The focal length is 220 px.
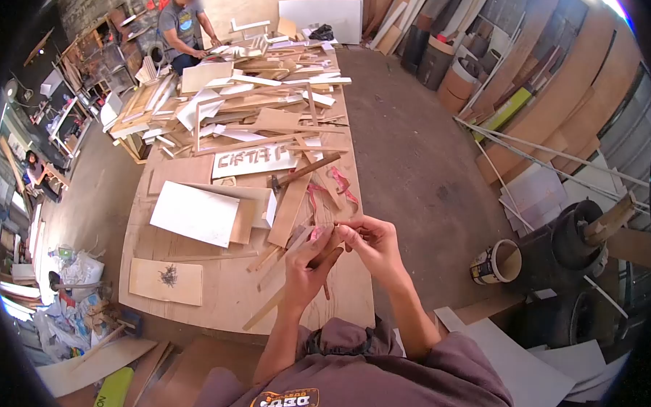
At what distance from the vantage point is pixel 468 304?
3.987 ft

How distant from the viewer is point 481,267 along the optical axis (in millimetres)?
1297

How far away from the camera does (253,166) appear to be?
3.143ft

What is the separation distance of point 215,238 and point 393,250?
0.703m

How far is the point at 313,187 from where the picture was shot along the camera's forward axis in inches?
36.88

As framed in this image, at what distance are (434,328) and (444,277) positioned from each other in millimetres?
1327

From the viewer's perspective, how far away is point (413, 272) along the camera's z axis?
59.07 inches

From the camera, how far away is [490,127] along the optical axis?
177.4 cm

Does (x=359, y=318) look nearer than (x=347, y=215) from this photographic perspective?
Yes

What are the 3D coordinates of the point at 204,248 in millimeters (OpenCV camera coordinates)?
(-493, 189, 804)

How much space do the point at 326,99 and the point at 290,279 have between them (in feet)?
3.304

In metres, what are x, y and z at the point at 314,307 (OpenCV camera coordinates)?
(-0.039, 0.376, 0.738)

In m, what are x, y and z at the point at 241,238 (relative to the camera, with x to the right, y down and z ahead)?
(-0.330, 0.139, 0.826)

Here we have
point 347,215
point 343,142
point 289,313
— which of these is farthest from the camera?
point 343,142

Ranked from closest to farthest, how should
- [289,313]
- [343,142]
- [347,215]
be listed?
[289,313]
[347,215]
[343,142]

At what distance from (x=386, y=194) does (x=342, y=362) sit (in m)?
1.686

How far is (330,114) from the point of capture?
112.8 centimetres

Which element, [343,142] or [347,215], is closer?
[347,215]

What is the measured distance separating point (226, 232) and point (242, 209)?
11.6 cm

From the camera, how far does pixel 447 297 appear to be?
1331 millimetres

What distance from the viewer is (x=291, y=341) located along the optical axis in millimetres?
357

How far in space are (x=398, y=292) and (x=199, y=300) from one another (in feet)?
2.506
